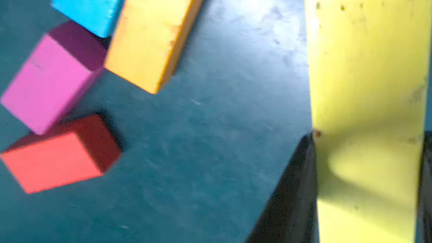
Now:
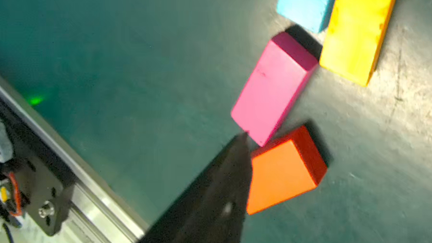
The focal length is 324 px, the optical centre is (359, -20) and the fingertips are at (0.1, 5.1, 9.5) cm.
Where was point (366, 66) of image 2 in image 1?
[156, 76]
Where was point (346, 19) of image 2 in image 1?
[135, 30]
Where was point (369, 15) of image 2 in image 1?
[161, 29]
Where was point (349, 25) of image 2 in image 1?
[138, 36]
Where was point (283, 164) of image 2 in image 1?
[64, 153]
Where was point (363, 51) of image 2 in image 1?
[153, 63]
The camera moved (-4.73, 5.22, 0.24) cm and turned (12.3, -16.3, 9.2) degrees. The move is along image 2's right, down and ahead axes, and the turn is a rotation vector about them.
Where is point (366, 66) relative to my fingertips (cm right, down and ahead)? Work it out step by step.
Same point in image 1: (156, 76)
Lens distortion: small
Without the rotation = (156, 76) rotated by (-12.3, 16.3, -9.2) degrees = (277, 165)
Disparity in y = 165 - 66 = 99 px
Pixels from centre = 165 - (-20) = 185 px
Depth = (focal length · move down - pixels from centre · move ahead) / disparity = (324 · 5.22 - 185 · 0.24) / 99 = (1691.28 - 44.4) / 99 = 1646.88 / 99 = 16.6 cm
Right of the camera ≈ 0.3 cm
Down from the camera ≈ 4.1 cm
From the fingertips = (right, down, depth) - fingertips = (0.3, 4.1, 16.6) - (0.1, 5.1, 9.5) = (0.2, -1.0, 7.1) cm
Between the fingers? no
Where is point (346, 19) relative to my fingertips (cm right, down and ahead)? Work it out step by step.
Same point in image 1: (135, 30)
Lens distortion: small
Without the rotation = (135, 30) rotated by (-12.3, 16.3, -9.2) degrees = (257, 119)
Disparity in y = 119 - 19 = 100 px
Pixels from centre = 119 - (-20) = 139 px
Depth = (focal length · move down - pixels from centre · move ahead) / disparity = (324 · 5.22 - 139 · 0.24) / 100 = (1691.28 - 33.36) / 100 = 1657.92 / 100 = 16.6 cm
Right of the camera = (x - centre x) · depth / focal length = (346 - 359) · 16.6 / 324 = -0.7 cm
Down from the camera = (y - centre y) · depth / focal length = (19 - (-20)) · 16.6 / 324 = 2.0 cm
From the fingertips = (right, down, depth) - fingertips = (-0.7, 2.0, 16.6) - (0.1, 5.1, 9.5) = (-0.8, -3.1, 7.1) cm
Between the fingers? no
